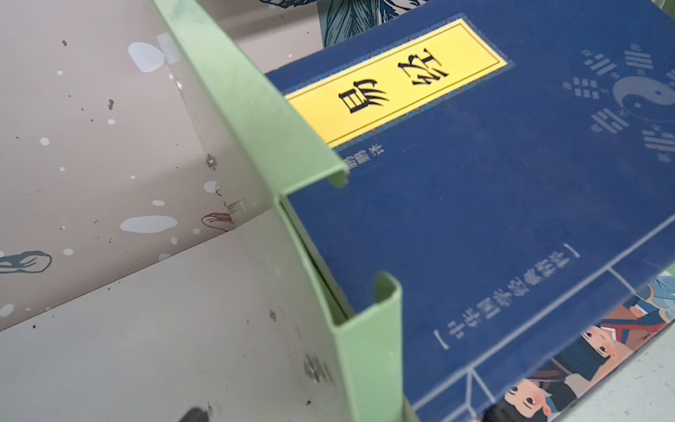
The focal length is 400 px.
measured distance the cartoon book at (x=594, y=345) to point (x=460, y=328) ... 19.0 centimetres
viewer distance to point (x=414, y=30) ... 18.7 centimetres
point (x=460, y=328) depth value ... 11.4 centimetres
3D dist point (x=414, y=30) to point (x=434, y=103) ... 4.5 centimetres
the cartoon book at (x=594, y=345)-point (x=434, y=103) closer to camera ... Point (x=434, y=103)
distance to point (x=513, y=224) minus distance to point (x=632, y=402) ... -23.3 centimetres
